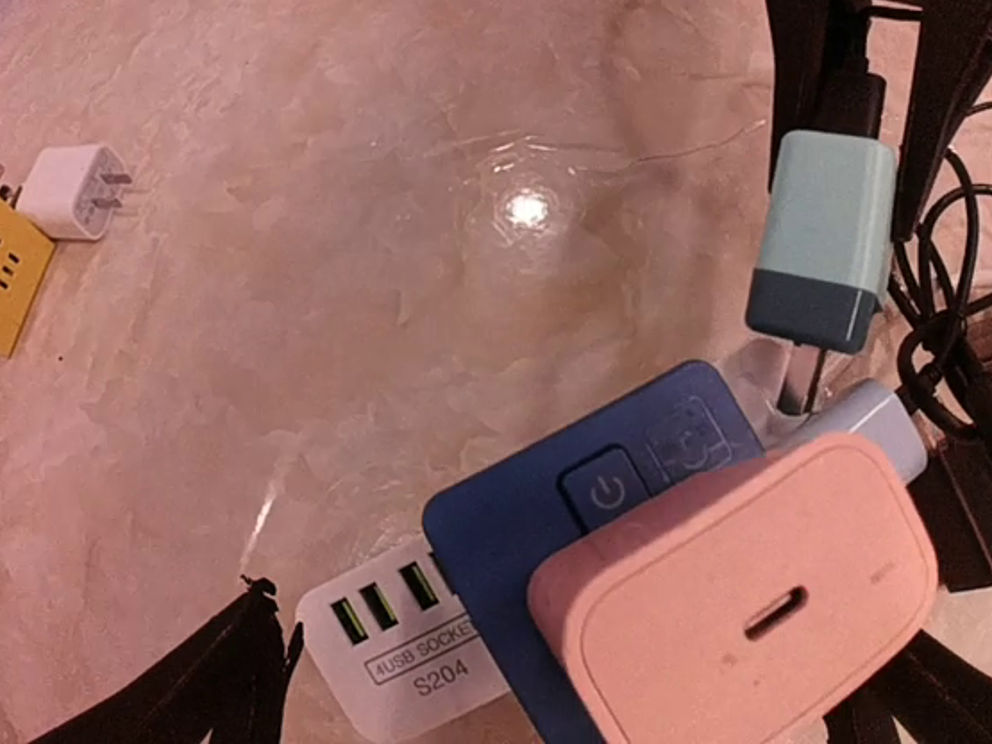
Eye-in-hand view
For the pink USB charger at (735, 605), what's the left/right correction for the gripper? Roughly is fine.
Right 2cm.
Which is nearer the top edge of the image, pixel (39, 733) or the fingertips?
The fingertips.
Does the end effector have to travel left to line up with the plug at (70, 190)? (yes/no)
Yes.
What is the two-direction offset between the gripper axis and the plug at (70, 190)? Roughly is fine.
Left 20cm and up 4cm.
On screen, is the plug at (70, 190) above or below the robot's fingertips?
Above.
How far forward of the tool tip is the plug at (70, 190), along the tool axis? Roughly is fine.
16cm.
